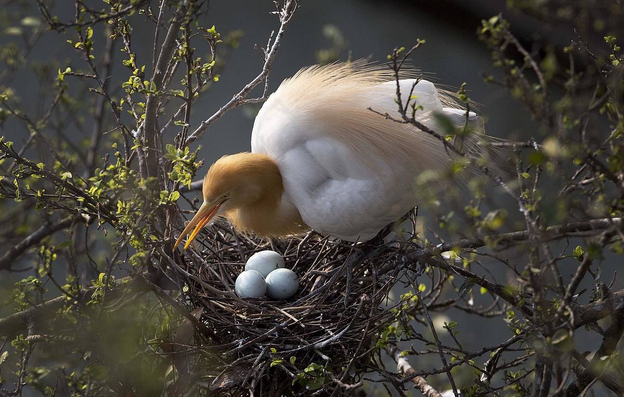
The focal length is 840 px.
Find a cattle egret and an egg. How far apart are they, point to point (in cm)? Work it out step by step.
Cattle egret: pixel (328, 157), depth ≈ 85.7 cm
Egg: pixel (264, 262), depth ≈ 93.3 cm
Offset across the image ≈ 13.3 cm
Depth offset = 93.3 − 85.7 = 7.6 cm
Straight-line distance = √(offset across the image² + depth offset²) = √(13.3² + 7.6²) = 15.3 cm
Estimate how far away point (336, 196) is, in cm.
84.6
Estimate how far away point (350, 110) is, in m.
0.858
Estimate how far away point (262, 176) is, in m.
0.902
